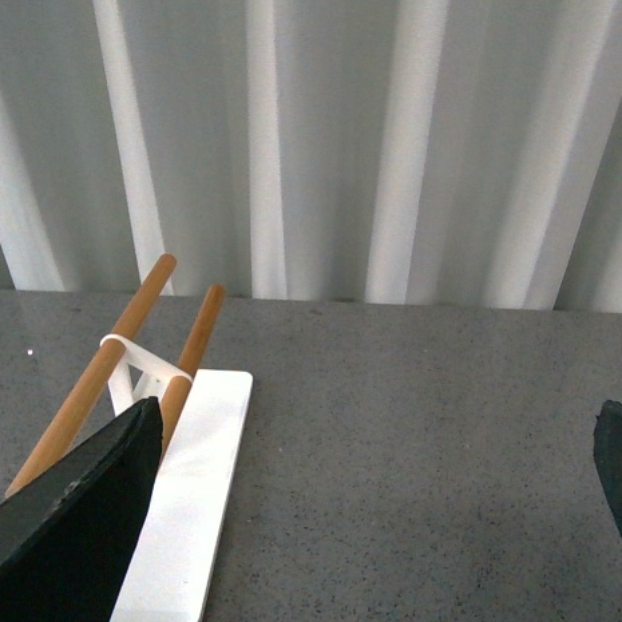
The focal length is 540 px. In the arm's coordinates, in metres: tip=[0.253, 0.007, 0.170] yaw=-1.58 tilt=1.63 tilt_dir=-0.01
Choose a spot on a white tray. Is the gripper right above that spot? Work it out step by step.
White tray: pixel (191, 502)
Where the gripper would land: below the picture
Error right in the picture ≈ -0.102 m
Error up in the picture ≈ 0.212 m
Picture right, in the arm's axes = (cos(yaw), sin(yaw)) = (cos(-1.58), sin(-1.58)) = (-0.009, -1.000)
Picture up, in the arm's axes = (-sin(yaw), cos(yaw)) = (1.000, -0.009)
Move = error right * picture right + error up * picture up = -0.102 * (-0.009, -1.000) + 0.212 * (1.000, -0.009) = (0.213, 0.100) m
New position = tip + move = (0.253, 0.007) + (0.213, 0.100) = (0.466, 0.107) m
Length of the move = sqrt(0.213^2 + 0.100^2) = 0.235 m
Lined up (within 0.02 m)? 0.235 >= 0.02, so no
